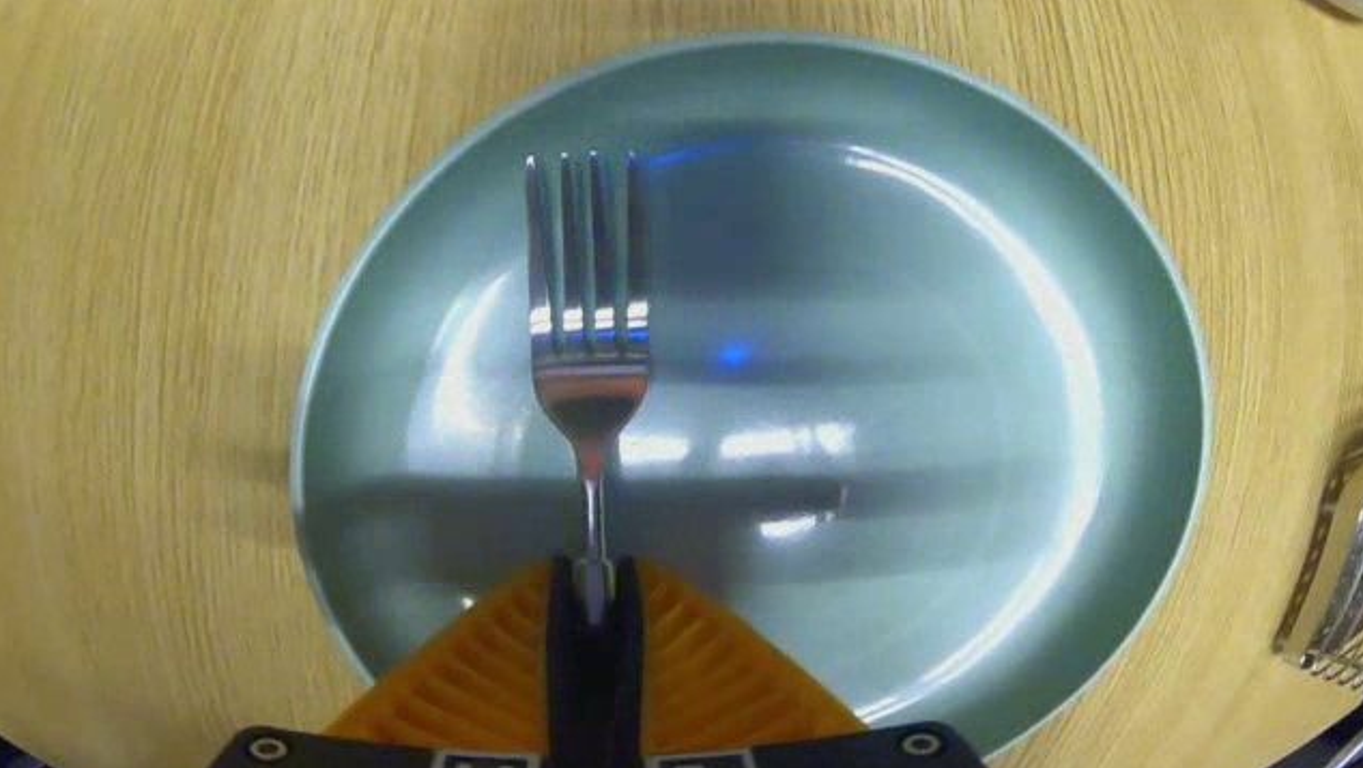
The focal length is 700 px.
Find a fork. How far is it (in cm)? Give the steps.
Location: (594, 371)
Endpoints: (536, 392), (647, 388)
Size in pixels = sqrt((647 - 536)^2 + (392 - 388)^2) = 111 px
Physical size ≈ 2.3 cm
Distance = focal length * physical size / size in pixels = 700 * 2.3 / 111 = 14.5 cm
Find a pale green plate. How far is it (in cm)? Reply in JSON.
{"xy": [919, 435], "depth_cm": 15.1}
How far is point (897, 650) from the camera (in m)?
0.14
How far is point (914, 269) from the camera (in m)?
0.15
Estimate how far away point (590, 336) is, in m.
0.15
